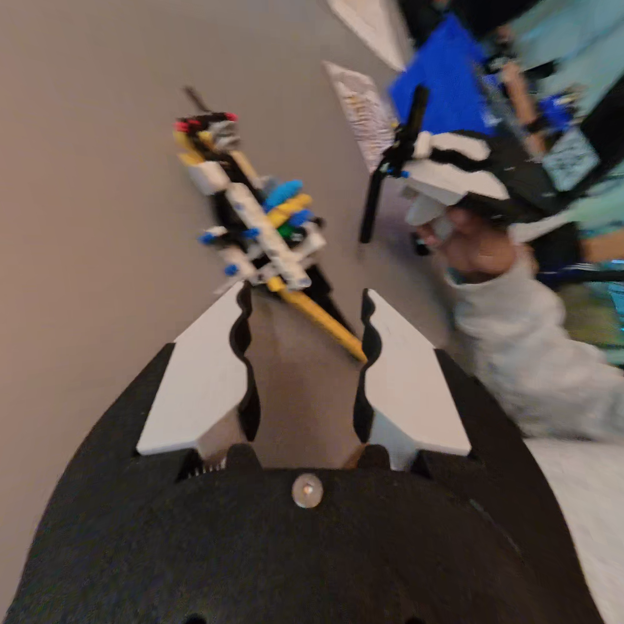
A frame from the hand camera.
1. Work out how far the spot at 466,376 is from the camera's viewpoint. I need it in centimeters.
8.2 centimeters
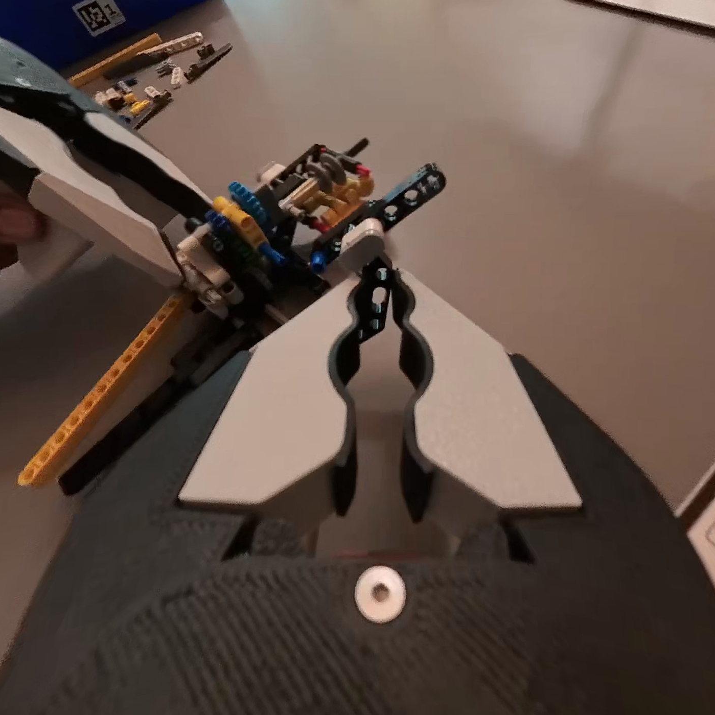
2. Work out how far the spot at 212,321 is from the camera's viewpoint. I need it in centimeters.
22.6 centimeters
